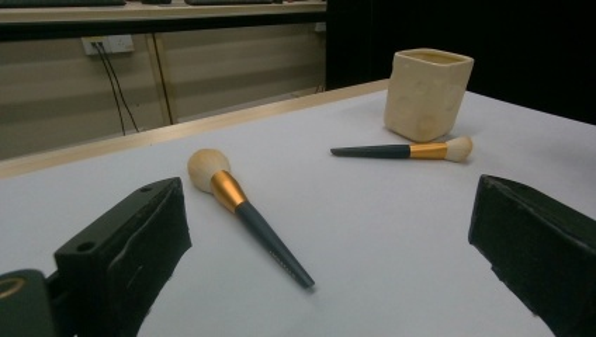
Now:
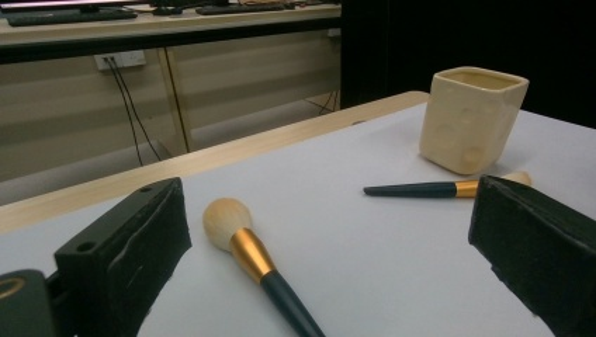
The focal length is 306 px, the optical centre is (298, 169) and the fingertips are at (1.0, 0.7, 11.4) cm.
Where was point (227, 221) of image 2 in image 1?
[207, 164]
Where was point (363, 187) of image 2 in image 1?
[330, 148]
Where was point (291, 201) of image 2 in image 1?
[267, 158]
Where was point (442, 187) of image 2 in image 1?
[397, 149]
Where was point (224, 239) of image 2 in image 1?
[205, 179]
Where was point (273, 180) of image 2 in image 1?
[252, 142]
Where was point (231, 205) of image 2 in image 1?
[212, 152]
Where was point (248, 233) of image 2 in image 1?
[225, 174]
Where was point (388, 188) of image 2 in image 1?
[351, 149]
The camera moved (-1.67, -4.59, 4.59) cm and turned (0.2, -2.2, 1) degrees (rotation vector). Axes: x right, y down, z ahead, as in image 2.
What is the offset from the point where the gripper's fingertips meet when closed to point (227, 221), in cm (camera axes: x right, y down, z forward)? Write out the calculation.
Same point in image 1: (207, 164)
Lens distortion: small
Without the rotation = (207, 164) rotated by (-0.2, 2.2, -1) degrees = (220, 167)
Parallax in y = 167 − 221 = -54 px
Pixels from centre = 167 − 169 = -2 px
Depth = (focal length × move down − pixels from centre × move ahead) ÷ parallax = (306 × (-4.59) − (-2) × 4.59) ÷ (-54) = (-1404.54 − (-9.18)) ÷ (-54) = -1395.36 ÷ (-54) = 25.8 cm
Right of the camera = (x − centre x) × depth ÷ focal length = (227 − 298) × 25.8 ÷ 306 = -6.0 cm
Down from the camera = (y − centre y) × depth ÷ focal length = (221 − 169) × 25.8 ÷ 306 = 4.4 cm
Offset = (right, down, depth) − fingertips = (-6.0, 4.4, 25.8) − (1.0, 0.7, 11.4) = (-7.0, 3.7, 14.4) cm
Between the fingers? no
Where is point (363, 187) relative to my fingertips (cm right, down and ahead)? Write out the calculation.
Same point in image 1: (330, 148)
Lens distortion: small
Without the rotation = (330, 148) rotated by (-0.2, 2.2, -1) degrees = (342, 148)
Parallax in y = 148 − 187 = -39 px
Pixels from centre = 148 − 169 = -21 px
Depth = (focal length × move down − pixels from centre × move ahead) ÷ parallax = (306 × (-4.59) − (-21) × 4.59) ÷ (-39) = (-1404.54 − (-96.39)) ÷ (-39) = -1308.15 ÷ (-39) = 33.5 cm
Right of the camera = (x − centre x) × depth ÷ focal length = (363 − 298) × 33.5 ÷ 306 = 7.1 cm
Down from the camera = (y − centre y) × depth ÷ focal length = (187 − 169) × 33.5 ÷ 306 = 2.0 cm
Offset = (right, down, depth) − fingertips = (7.1, 2.0, 33.5) − (1.0, 0.7, 11.4) = (6.1, 1.3, 22.1) cm
Between the fingers? no
